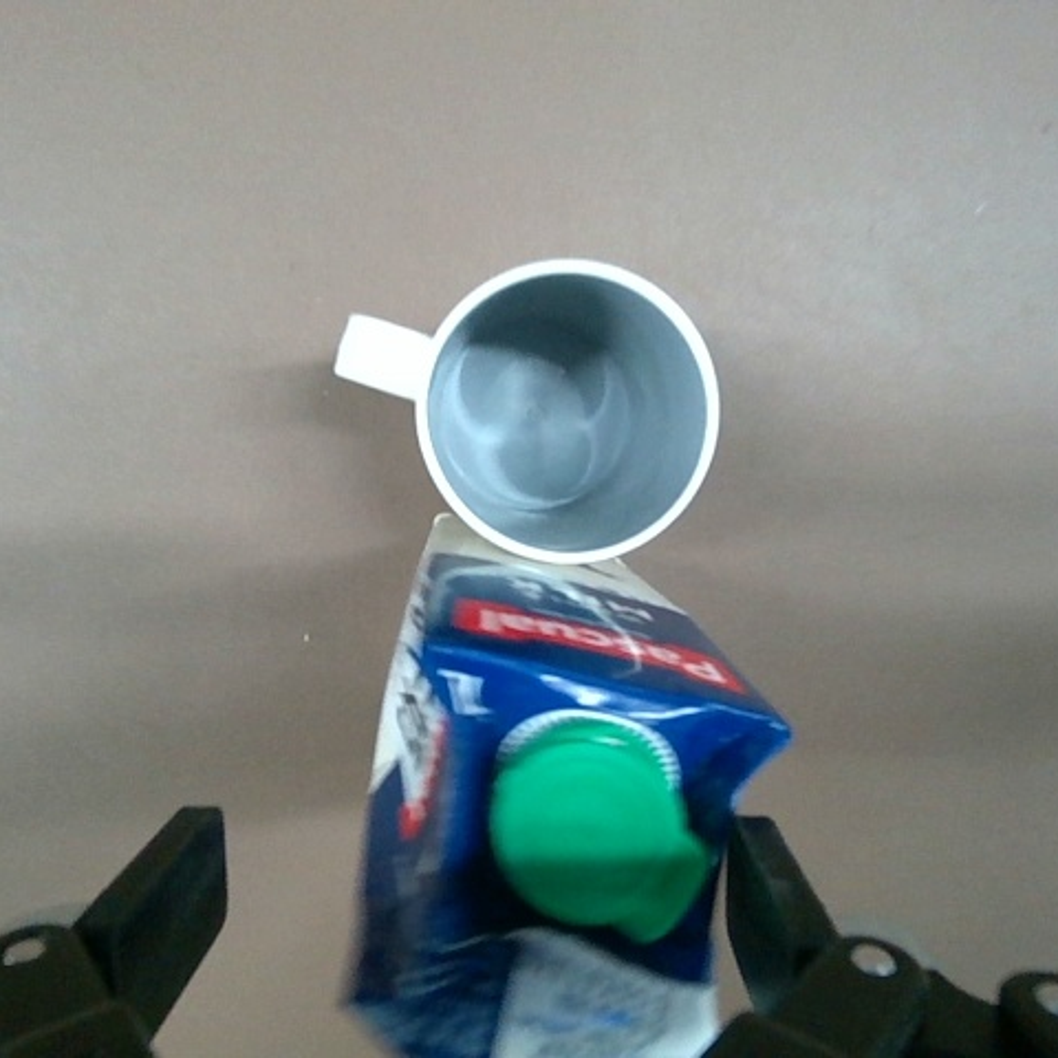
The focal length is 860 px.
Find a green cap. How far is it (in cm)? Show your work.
Position in the image: (591, 827)
Opposite edges: (512, 885), (678, 793)
Span in pixels = √((678 - 512)² + (885 - 793)²) = 190 px
True span ≈ 3.0 cm
Depth = focal length · true span / span in pixels = 860 · 3.0 / 190 = 13.6 cm
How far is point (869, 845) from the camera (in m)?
0.361
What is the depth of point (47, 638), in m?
0.319
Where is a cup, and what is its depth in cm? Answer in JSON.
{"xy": [569, 411], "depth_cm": 32.8}
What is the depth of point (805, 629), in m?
0.344
